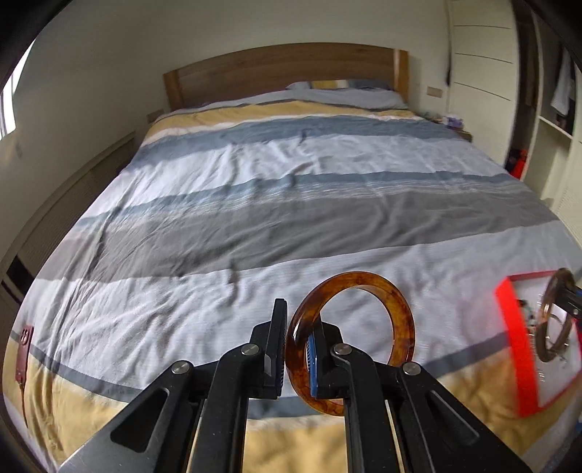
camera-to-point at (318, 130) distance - 79.4 cm
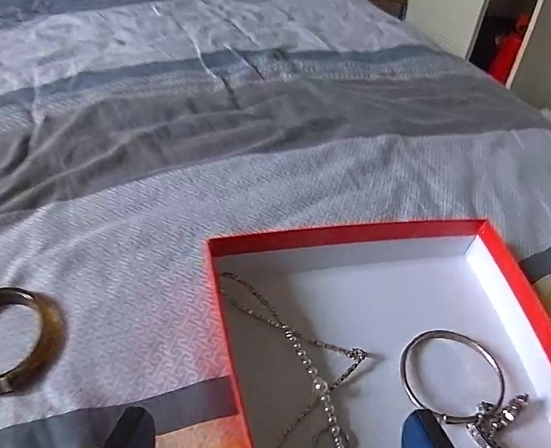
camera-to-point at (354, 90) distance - 52.8 cm
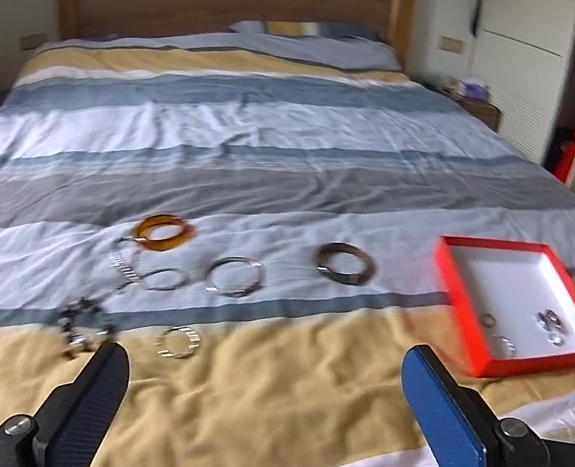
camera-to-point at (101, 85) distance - 113.6 cm
